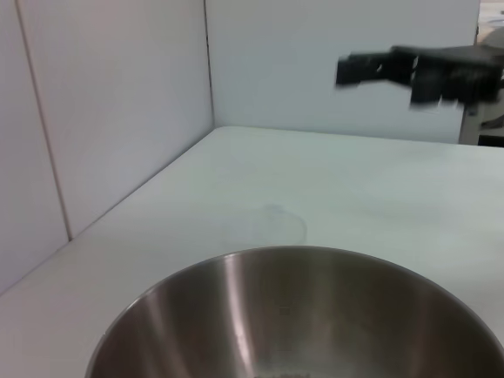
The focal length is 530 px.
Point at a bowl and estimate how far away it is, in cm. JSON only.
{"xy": [298, 304], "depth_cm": 40.1}
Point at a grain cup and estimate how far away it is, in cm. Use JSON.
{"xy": [273, 222], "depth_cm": 60.6}
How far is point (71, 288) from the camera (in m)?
0.504
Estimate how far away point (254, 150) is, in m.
0.806
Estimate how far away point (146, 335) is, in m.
0.339
